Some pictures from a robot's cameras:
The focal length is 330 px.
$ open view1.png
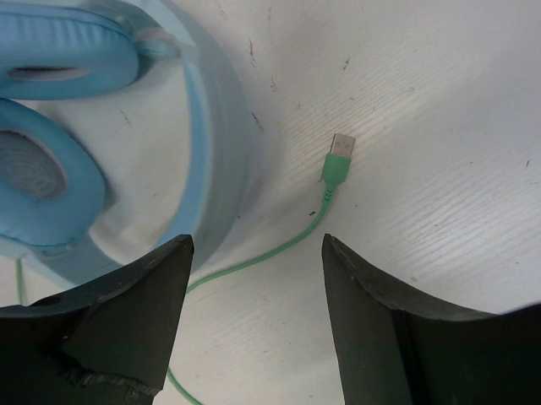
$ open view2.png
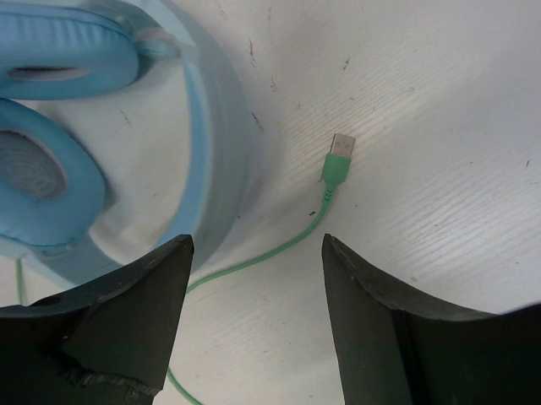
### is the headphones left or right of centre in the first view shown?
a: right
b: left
b

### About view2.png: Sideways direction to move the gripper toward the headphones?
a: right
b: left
b

